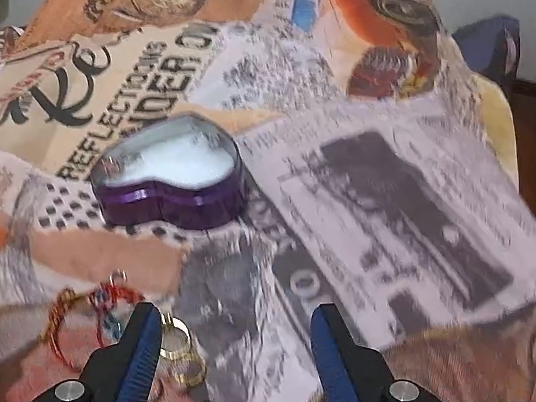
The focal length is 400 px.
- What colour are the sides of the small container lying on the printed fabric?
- Purple
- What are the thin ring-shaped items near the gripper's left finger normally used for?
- Wearing as jewellery
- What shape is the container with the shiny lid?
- It is shaped like a heart.
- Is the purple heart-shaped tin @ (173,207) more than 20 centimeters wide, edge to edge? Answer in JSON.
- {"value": false}
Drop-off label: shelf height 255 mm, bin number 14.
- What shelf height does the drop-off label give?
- The label gives a shelf height of 255 mm.
